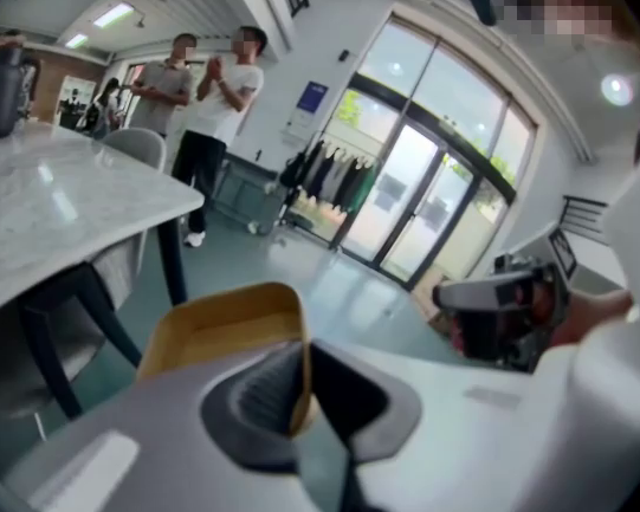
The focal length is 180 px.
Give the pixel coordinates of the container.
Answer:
(225, 329)

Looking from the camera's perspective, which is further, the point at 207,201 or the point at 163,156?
the point at 207,201

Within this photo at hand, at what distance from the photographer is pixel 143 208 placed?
0.127 m

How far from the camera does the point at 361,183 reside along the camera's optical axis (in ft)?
6.879

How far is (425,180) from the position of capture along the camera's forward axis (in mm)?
2508

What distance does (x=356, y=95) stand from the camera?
213.9cm

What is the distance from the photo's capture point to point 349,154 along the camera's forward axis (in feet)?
7.143

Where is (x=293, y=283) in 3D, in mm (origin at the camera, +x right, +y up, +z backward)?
(-226, -240, -1533)

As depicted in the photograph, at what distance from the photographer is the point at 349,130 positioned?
2.341 meters

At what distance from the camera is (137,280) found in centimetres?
69.2

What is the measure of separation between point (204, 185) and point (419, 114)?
309.5cm

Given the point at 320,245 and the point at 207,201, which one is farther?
the point at 320,245

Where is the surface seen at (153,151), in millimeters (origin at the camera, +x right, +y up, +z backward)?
(-348, 222, -250)

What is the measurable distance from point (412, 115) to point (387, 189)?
1.260m

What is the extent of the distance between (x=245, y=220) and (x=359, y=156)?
1698 millimetres

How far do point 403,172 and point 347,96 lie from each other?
1454mm

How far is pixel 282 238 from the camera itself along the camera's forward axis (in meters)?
2.319

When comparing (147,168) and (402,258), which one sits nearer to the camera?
(147,168)
